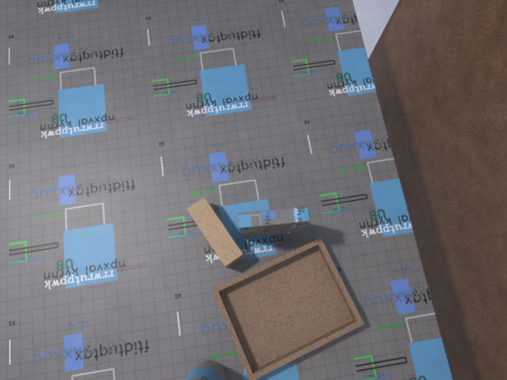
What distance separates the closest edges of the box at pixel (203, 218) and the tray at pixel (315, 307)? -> 19mm
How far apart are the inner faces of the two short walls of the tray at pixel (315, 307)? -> 162mm
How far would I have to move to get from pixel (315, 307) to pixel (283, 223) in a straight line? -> 163mm
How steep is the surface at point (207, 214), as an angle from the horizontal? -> 0°
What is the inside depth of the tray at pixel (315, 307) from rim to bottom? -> 21mm
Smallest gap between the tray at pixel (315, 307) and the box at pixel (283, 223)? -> 22mm
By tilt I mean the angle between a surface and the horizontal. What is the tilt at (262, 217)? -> 0°
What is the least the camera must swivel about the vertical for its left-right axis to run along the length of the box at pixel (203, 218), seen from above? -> 55°
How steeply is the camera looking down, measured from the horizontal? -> 76°
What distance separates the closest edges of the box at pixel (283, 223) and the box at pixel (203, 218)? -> 12mm
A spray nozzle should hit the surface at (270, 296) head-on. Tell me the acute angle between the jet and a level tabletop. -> 90°
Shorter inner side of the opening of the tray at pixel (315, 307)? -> 119mm
